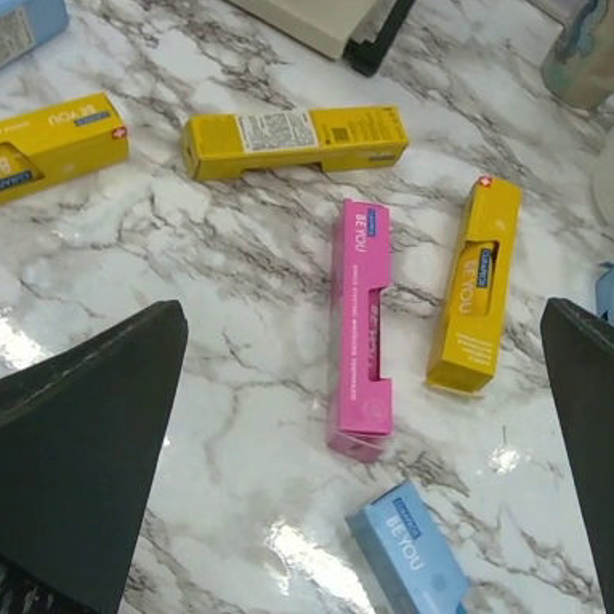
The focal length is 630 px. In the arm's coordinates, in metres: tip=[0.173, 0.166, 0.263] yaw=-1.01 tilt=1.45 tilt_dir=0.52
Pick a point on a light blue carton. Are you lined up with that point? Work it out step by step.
Light blue carton: pixel (416, 566)
Where the gripper would land if lowered vertically: (239, 504)
Error right in the image: about 0.091 m
Error up in the image: about -0.032 m
Image right, in the arm's axes = (cos(yaw), sin(yaw)) = (cos(-1.01), sin(-1.01)) = (0.532, -0.847)
Image up, in the arm's axes = (-sin(yaw), cos(yaw)) = (0.847, 0.532)
Move = error right * image right + error up * image up = 0.091 * (0.532, -0.847) + (-0.032) * (0.847, 0.532) = (0.021, -0.094) m
Target = tip + move = (0.173, 0.166) + (0.021, -0.094) = (0.194, 0.072) m
Distance to move = sqrt(0.021^2 + (-0.094)^2) = 0.096 m
Lined up (within 0.02 m)? 0.096 >= 0.02, so no
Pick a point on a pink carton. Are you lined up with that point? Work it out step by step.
Pink carton: pixel (361, 254)
Where the gripper would land if lowered vertically: (239, 504)
Error right in the image: about 0.058 m
Error up in the image: about 0.150 m
Image right, in the arm's axes = (cos(yaw), sin(yaw)) = (cos(-1.01), sin(-1.01)) = (0.532, -0.847)
Image up, in the arm's axes = (-sin(yaw), cos(yaw)) = (0.847, 0.532)
Move = error right * image right + error up * image up = 0.058 * (0.532, -0.847) + 0.150 * (0.847, 0.532) = (0.158, 0.031) m
Target = tip + move = (0.173, 0.166) + (0.158, 0.031) = (0.331, 0.197) m
Distance to move = sqrt(0.158^2 + 0.031^2) = 0.161 m
Lined up (within 0.02 m)? 0.161 >= 0.02, so no
